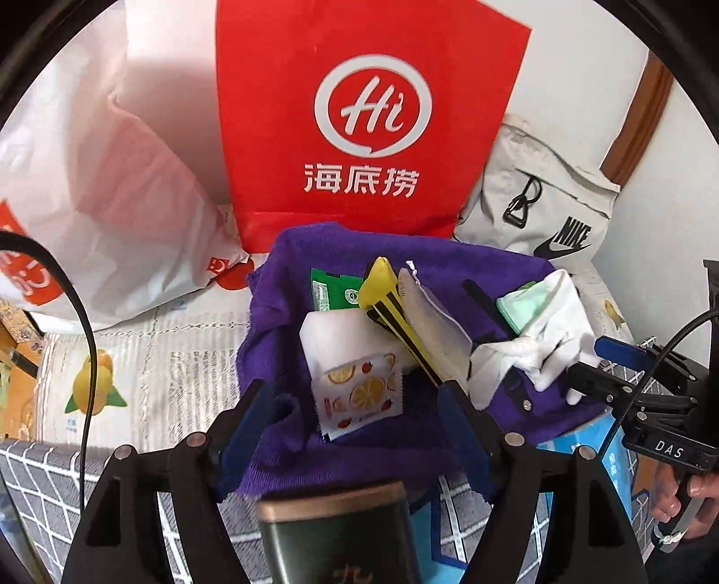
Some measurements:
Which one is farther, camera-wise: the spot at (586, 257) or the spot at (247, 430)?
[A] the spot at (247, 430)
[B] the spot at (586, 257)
B
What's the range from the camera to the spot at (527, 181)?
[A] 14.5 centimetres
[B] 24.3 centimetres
B
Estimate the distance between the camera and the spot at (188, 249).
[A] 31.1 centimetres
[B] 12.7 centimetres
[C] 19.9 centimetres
C
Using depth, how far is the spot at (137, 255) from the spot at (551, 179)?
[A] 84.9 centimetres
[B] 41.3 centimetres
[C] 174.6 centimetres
B
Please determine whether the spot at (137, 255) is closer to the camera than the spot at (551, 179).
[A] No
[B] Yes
B
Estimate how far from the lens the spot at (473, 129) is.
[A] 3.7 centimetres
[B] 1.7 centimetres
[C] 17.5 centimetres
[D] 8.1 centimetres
C
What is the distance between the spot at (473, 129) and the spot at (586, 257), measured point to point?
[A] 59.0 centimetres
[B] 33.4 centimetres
B
